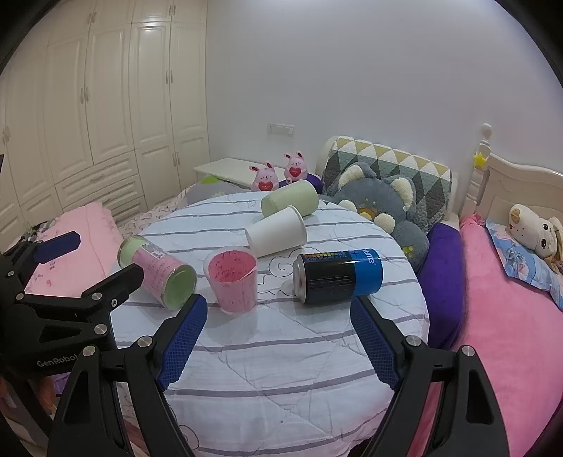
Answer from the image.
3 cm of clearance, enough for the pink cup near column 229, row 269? no
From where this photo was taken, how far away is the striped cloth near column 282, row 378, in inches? 7.6 in
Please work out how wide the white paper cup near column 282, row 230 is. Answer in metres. 0.060 m
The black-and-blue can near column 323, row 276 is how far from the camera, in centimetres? 25.2 cm
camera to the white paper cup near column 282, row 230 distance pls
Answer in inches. 13.5 in
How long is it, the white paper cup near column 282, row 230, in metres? 0.092 m
